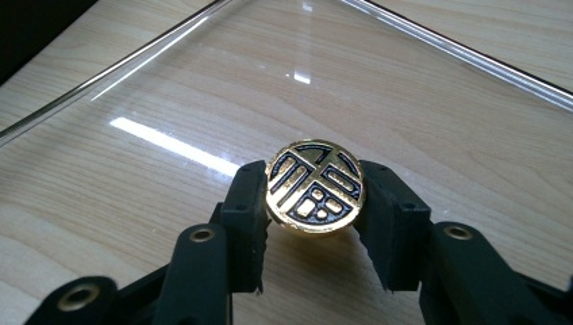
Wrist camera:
Query: What's the minimum gripper opening that fits around the gold-and-black patterned knob?
1: 2.9 cm 2: 1.3 cm
Result: 1: 2.9 cm
Query: From the camera, how far is the gold-and-black patterned knob?
1: 17.5 cm 2: 9.2 cm
Result: 2: 9.2 cm
